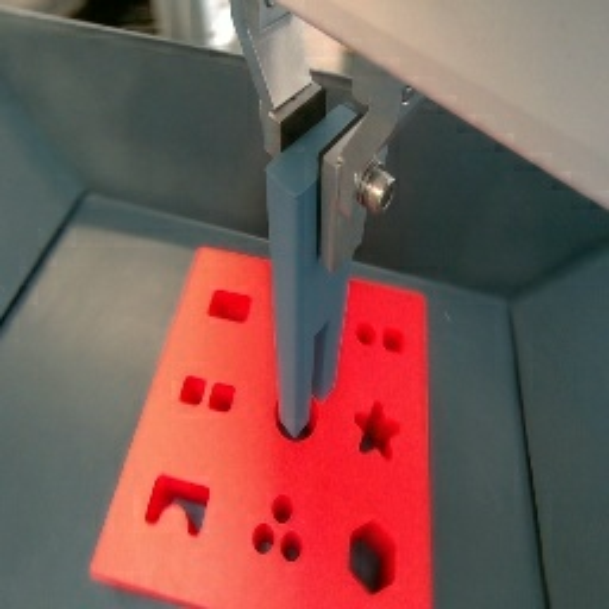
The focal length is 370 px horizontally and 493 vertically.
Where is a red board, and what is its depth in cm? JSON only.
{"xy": [334, 517], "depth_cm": 26.8}
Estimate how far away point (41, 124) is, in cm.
43.2
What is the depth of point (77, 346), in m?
0.376
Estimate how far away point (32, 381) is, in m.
0.356
